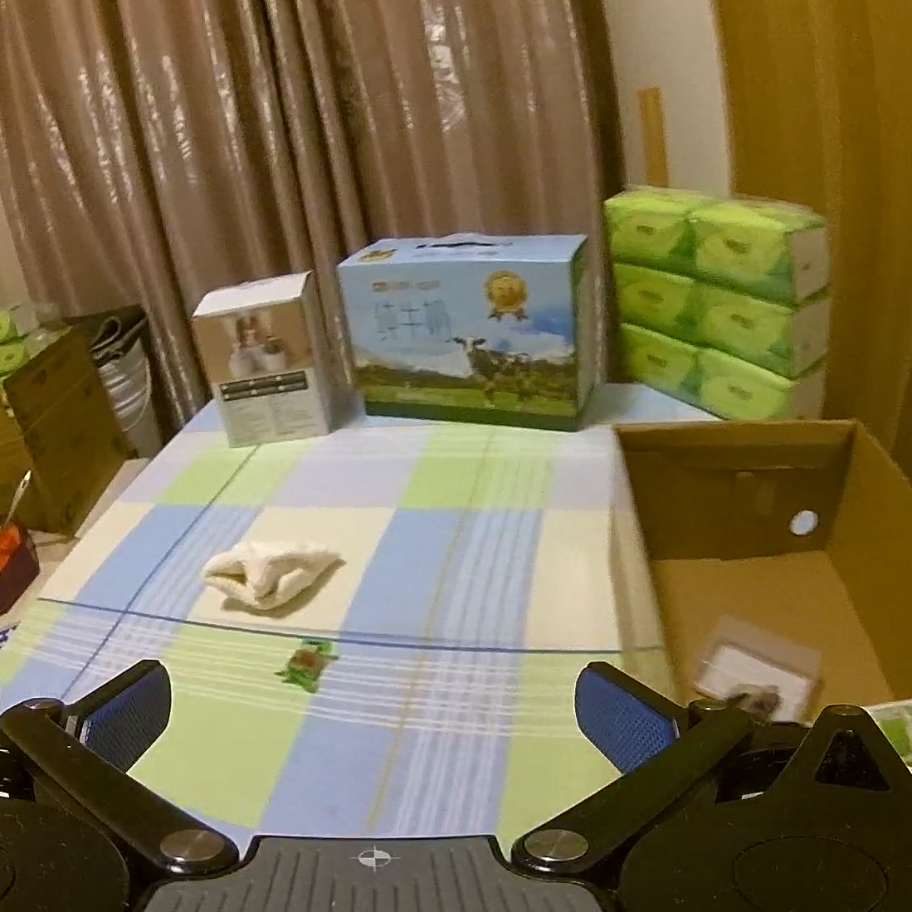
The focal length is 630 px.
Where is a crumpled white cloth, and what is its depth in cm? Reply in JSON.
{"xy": [272, 575], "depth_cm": 50.1}
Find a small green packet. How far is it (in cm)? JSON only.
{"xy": [307, 664], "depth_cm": 46.3}
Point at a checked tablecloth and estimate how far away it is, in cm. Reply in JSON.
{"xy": [442, 484], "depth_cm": 63.6}
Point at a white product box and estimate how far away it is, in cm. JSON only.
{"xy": [270, 372], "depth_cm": 71.6}
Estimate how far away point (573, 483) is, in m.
0.598
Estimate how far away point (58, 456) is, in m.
1.274
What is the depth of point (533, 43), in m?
1.111
